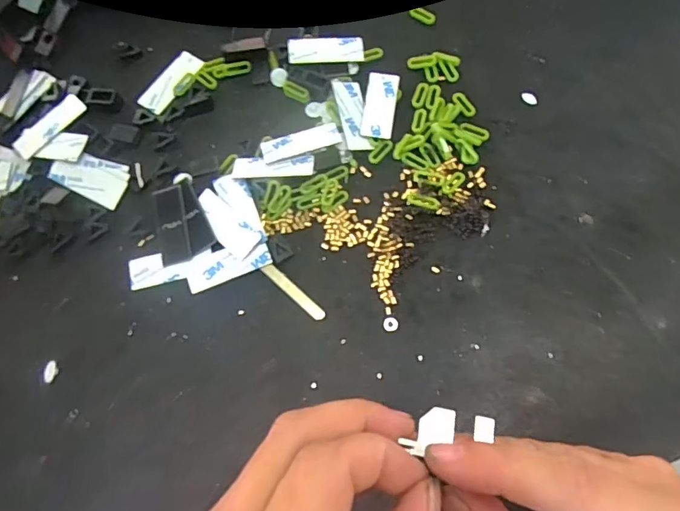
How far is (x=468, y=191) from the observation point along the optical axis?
290 millimetres

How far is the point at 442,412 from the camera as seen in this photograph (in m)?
0.192

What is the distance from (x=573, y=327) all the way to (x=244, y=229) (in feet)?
0.661

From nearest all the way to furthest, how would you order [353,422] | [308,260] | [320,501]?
[320,501] → [353,422] → [308,260]

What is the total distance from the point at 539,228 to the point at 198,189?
0.703 ft

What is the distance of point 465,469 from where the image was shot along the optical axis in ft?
0.534

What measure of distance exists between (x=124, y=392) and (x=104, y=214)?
11.2 centimetres

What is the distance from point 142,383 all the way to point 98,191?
12.5cm

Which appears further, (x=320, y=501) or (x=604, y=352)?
(x=604, y=352)

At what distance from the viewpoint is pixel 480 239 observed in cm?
28.2

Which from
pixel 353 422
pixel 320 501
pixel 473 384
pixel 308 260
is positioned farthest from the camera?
pixel 308 260

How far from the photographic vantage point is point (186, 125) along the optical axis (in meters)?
0.316

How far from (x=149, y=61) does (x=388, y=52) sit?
0.561 feet

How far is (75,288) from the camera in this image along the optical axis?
28.4cm

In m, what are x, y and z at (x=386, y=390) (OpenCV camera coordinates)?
(0.026, 0.076, 0.260)

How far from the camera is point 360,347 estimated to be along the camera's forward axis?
0.876 feet

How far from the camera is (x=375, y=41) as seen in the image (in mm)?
325

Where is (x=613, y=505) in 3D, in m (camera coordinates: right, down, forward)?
(0.090, 0.082, 0.152)

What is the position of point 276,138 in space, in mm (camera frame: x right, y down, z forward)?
(-42, -77, 304)

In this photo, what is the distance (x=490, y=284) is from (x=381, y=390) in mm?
90

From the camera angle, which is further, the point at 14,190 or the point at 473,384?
the point at 14,190

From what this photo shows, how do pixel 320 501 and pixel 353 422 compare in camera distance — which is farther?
pixel 353 422

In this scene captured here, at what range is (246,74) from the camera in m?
0.323
